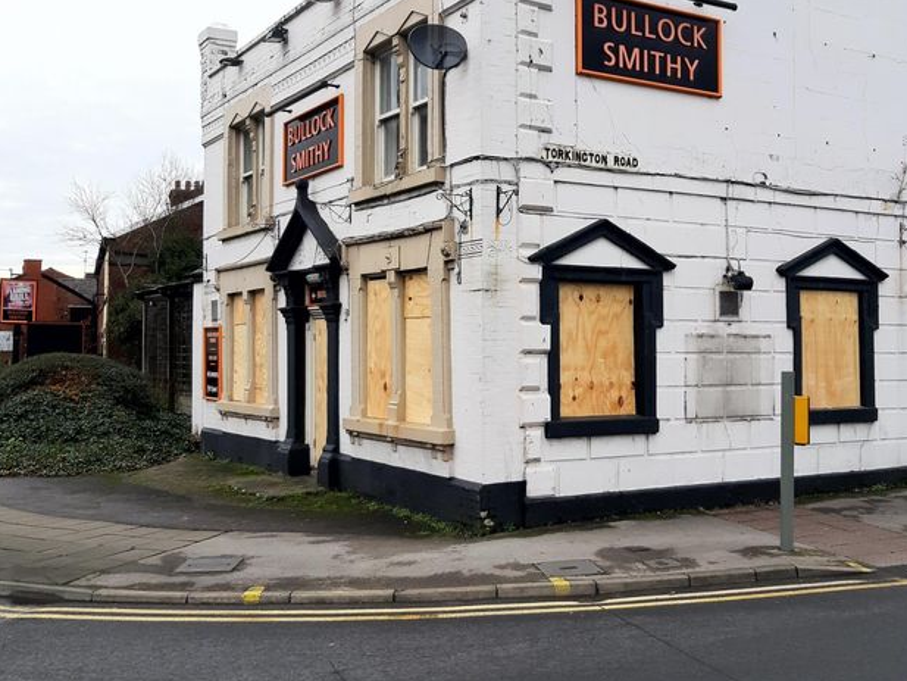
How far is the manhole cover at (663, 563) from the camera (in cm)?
1028.9
